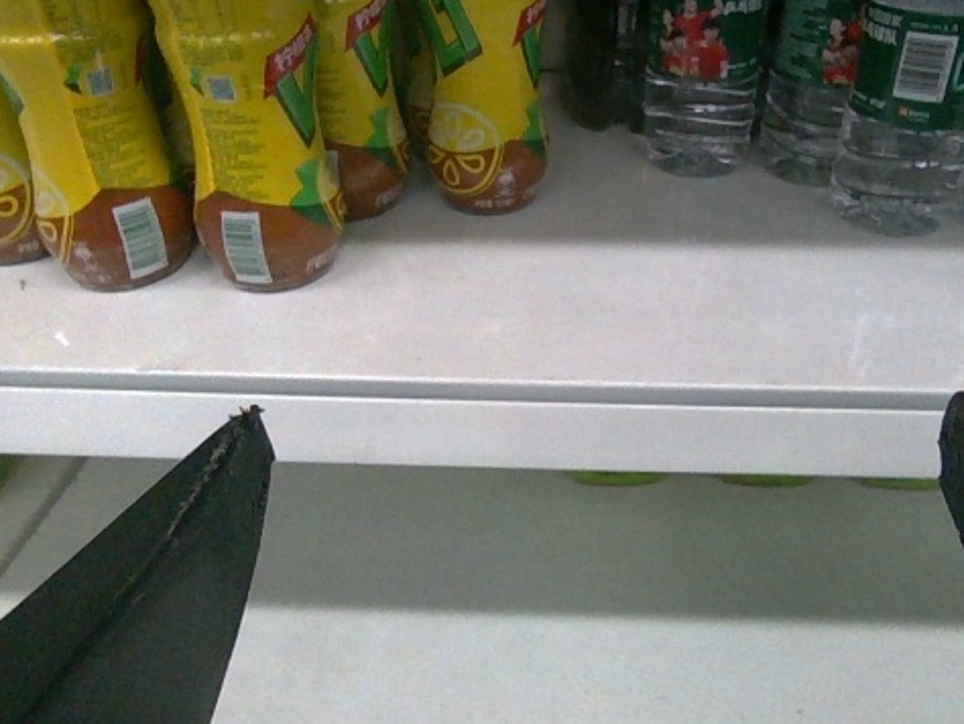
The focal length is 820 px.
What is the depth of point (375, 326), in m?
0.364
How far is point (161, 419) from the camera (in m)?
0.333
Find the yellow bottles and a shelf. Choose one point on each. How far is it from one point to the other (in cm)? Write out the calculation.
Yellow bottles: pixel (247, 39), depth ≈ 32.1 cm
Shelf: pixel (529, 306), depth ≈ 38.0 cm
Offset across the image ≈ 15.5 cm
Depth offset = 38.0 - 32.1 = 5.9 cm
Total distance = sqrt(offset across the image^2 + depth offset^2) = sqrt(15.5^2 + 5.9^2) = 16.6 cm
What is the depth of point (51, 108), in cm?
33.8
